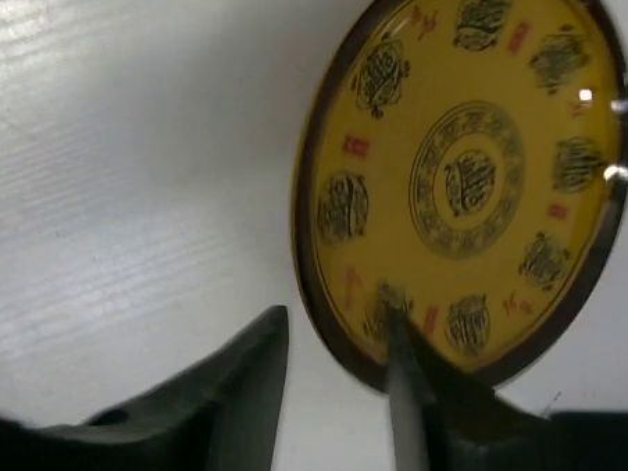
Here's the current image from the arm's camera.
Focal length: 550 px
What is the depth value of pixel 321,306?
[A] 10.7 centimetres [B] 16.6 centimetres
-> [B] 16.6 centimetres
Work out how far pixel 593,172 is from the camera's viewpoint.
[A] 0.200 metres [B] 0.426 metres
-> [A] 0.200 metres
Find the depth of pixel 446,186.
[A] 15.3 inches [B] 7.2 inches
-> [B] 7.2 inches
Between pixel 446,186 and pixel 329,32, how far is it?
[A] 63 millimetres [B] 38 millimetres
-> [A] 63 millimetres
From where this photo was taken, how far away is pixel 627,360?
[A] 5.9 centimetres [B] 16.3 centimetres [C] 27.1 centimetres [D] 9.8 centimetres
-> [C] 27.1 centimetres
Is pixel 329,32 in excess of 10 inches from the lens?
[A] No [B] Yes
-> [A] No
